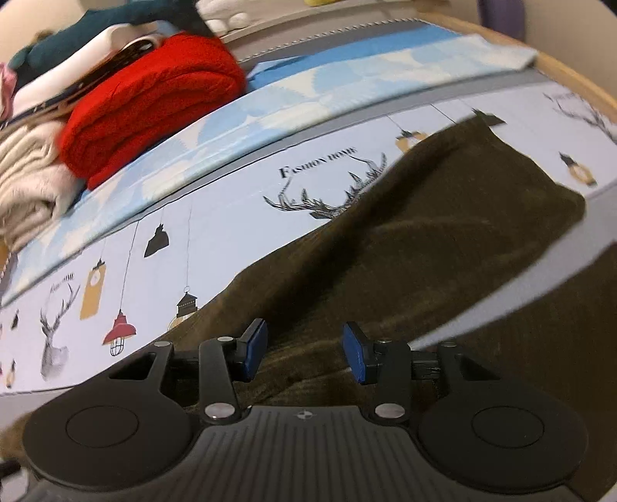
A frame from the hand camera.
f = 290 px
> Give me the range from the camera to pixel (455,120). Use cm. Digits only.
43.4
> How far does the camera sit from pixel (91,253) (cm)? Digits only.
53.3
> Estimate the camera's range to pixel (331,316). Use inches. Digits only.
10.9
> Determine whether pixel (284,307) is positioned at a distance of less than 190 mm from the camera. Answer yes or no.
no
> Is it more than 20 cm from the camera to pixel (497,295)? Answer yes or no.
yes
